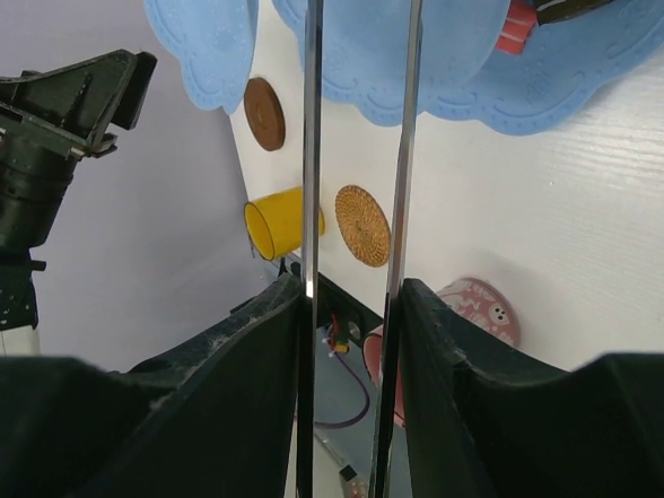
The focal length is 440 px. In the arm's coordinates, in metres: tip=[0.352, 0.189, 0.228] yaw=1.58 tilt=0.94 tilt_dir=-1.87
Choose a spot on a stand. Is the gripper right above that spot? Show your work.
Stand: pixel (453, 24)
Where the gripper would land: (645, 128)
Error right in the image ≈ -0.060 m
Error up in the image ≈ 0.059 m
Image right, in the arm's axes = (cos(yaw), sin(yaw)) = (cos(1.58), sin(1.58)) = (-0.009, 1.000)
Image up, in the arm's axes = (-sin(yaw), cos(yaw)) = (-1.000, -0.009)
Move = error right × image right + error up × image up = -0.060 × (-0.009, 1.000) + 0.059 × (-1.000, -0.009) = (-0.058, -0.061) m
Target = tip + move = (0.352, 0.189) + (-0.058, -0.061) = (0.294, 0.128) m
Distance to move = √((-0.058)² + (-0.061)²) = 0.084 m
Lined up (within 0.02 m)? 0.084 ≥ 0.02, so no
